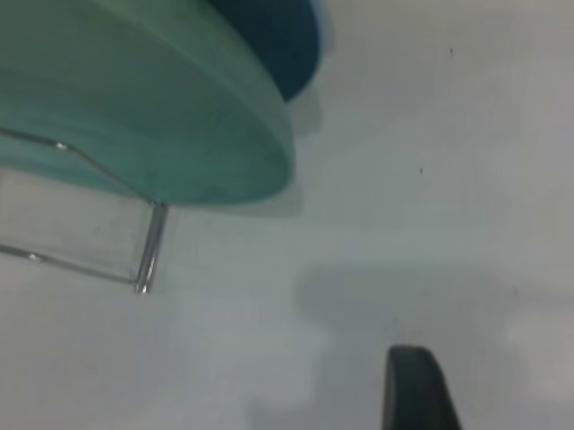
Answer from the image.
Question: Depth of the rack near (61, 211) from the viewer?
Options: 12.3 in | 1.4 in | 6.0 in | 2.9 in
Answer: 12.3 in

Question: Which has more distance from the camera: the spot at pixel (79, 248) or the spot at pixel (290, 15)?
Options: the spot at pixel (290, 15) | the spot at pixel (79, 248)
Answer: the spot at pixel (79, 248)

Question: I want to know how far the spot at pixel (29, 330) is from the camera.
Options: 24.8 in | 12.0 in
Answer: 12.0 in

